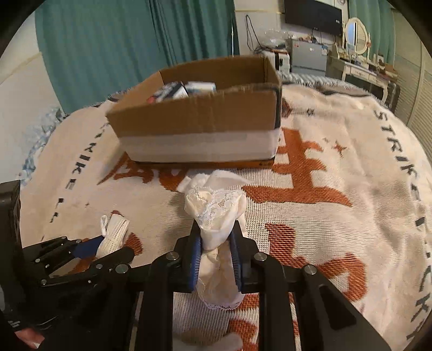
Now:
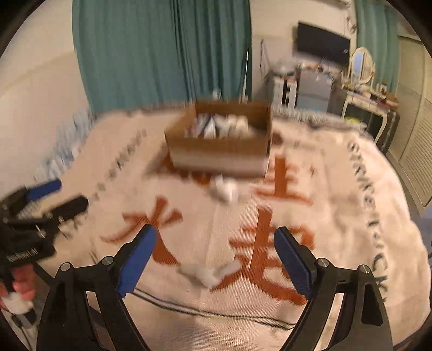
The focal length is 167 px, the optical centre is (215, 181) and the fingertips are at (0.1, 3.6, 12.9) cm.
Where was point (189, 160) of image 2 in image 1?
[151, 150]
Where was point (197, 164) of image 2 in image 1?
[164, 155]
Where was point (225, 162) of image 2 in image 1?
[204, 145]
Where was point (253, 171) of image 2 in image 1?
[255, 155]
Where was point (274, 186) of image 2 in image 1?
[290, 179]
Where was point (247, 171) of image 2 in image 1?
[246, 156]
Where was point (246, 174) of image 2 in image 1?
[244, 161]
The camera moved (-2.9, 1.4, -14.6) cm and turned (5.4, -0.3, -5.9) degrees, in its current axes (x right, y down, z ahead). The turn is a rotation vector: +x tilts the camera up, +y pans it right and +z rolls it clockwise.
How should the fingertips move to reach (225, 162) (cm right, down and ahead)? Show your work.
In image 1: (204, 145)
Lens distortion: small
With the camera's turn undone = (204, 145) rotated by (-5.4, 0.3, 5.9) degrees = (208, 160)
Shift in x = 208 - 225 = -17 px
Pixels from centre = 208 - 215 = -7 px
Depth = (focal length * move right - pixels from centre * move ahead) / shift = (167 * (-2.9) - (-7) * (-14.6)) / (-17) = (-484.3 - 102.2) / (-17) = -586.5 / (-17) = 34.5 cm
Right of the camera = (x - centre x) * depth / focal length = (225 - 215) * 34.5 / 167 = 2.1 cm
Down from the camera = (y - centre y) * depth / focal length = (162 - 181) * 34.5 / 167 = -3.9 cm
Offset = (right, down, depth) - fingertips = (2.1, -3.9, 34.5) - (0.1, 3.6, 12.9) = (2.0, -7.5, 21.6) cm
Between the fingers? no
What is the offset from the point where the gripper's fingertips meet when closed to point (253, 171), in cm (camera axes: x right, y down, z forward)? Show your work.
In image 1: (255, 155)
Lens distortion: small
With the camera's turn undone = (255, 155) rotated by (-5.4, 0.3, 5.9) degrees = (257, 175)
Shift in x = 257 - 253 = 4 px, too small to triangulate
Depth ~ 34.4 cm
Right of the camera ~ 8.0 cm
Down from the camera ~ -2.0 cm
Offset = (right, down, depth) - fingertips = (8.0, -2.0, 34.4) - (0.1, 3.6, 12.9) = (7.9, -5.6, 21.5) cm
Between the fingers? no
